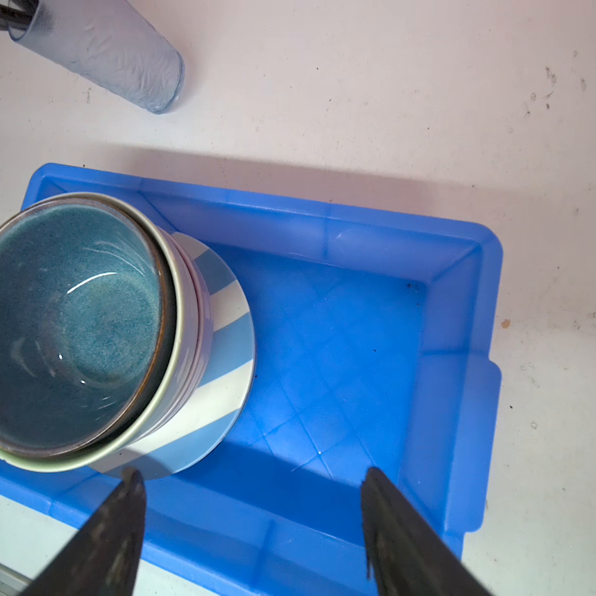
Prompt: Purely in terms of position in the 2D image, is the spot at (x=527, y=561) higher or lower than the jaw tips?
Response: lower

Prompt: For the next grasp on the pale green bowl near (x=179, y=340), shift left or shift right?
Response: left

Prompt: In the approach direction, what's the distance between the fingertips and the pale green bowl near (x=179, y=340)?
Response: 3.6 inches

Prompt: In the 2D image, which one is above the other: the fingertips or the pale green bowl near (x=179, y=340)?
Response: the pale green bowl near (x=179, y=340)

